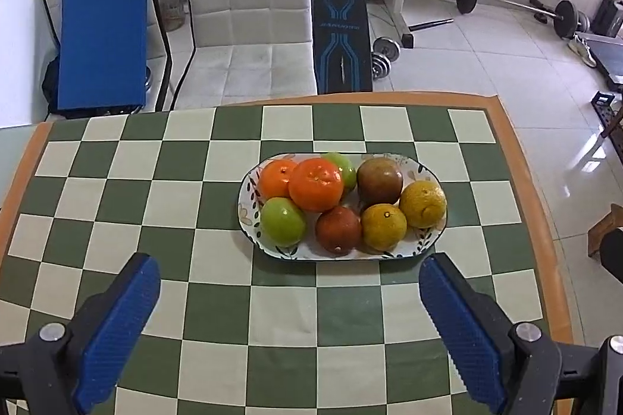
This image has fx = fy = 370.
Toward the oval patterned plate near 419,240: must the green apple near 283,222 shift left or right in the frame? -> right
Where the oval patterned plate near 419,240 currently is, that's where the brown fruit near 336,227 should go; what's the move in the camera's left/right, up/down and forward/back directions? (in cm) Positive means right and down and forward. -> (+11.3, +2.7, +3.0)
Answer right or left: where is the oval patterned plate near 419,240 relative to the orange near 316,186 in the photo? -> right
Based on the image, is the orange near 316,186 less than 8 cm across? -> yep
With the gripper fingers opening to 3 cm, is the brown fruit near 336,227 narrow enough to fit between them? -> nope
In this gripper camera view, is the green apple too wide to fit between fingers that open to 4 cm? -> yep
